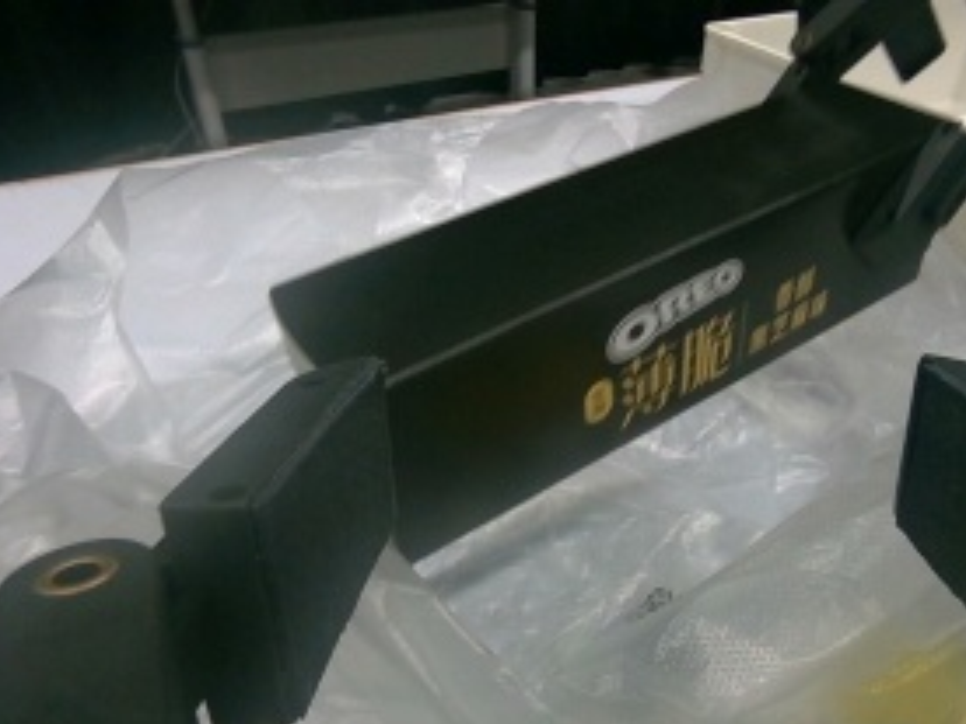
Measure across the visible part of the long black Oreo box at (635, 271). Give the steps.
True span: about 6.7 cm
Opposite edges: (586, 173), (699, 398)
Span in the image = sqrt((699 - 586)^2 + (398 - 173)^2) = 252 px
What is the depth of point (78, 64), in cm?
155.1
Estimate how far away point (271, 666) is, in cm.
7.5
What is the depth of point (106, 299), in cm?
21.2
